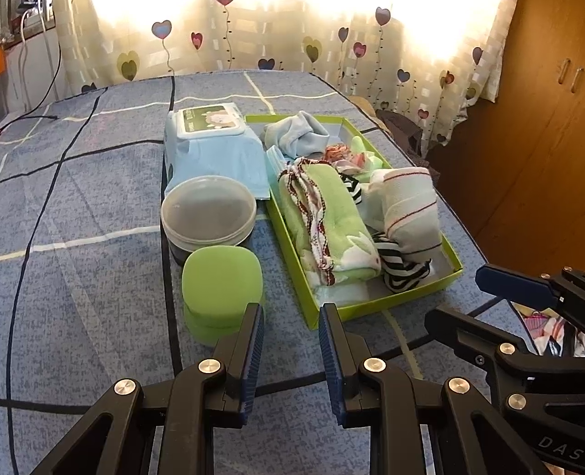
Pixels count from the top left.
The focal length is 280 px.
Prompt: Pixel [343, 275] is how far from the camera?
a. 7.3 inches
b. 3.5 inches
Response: a. 7.3 inches

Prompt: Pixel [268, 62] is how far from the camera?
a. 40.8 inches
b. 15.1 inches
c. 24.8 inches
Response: c. 24.8 inches

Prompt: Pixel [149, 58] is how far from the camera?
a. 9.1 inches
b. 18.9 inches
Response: b. 18.9 inches

